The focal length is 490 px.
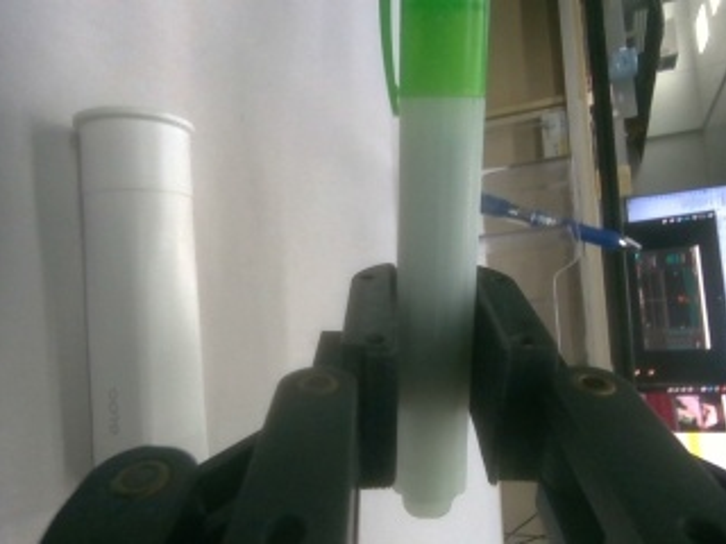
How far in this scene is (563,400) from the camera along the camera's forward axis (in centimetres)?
6.5

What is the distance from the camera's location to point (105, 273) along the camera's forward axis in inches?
4.43

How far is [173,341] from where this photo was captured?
118 mm

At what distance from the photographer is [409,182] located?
79mm

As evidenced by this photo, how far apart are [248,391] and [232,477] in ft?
0.353

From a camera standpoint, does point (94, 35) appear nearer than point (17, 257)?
No

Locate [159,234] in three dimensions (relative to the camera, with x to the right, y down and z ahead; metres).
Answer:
(-0.046, -0.009, 0.114)

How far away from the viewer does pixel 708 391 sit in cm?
210.7

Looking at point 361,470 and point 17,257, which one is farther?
point 17,257

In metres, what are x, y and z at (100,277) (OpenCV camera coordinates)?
(-0.059, 0.001, 0.113)

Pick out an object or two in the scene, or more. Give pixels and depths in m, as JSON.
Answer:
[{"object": "white tube", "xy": [141, 295], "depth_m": 0.112}, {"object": "green-capped highlighter", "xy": [434, 227], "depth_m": 0.080}, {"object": "blue pen", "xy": [552, 223], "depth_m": 0.276}]

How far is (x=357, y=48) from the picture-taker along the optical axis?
268 mm

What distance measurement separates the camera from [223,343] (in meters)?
0.162

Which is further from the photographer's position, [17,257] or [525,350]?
[17,257]

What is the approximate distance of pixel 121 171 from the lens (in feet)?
0.363

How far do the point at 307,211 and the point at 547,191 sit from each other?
148 millimetres

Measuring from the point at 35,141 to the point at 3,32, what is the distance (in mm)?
23

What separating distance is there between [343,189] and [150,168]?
0.137 m
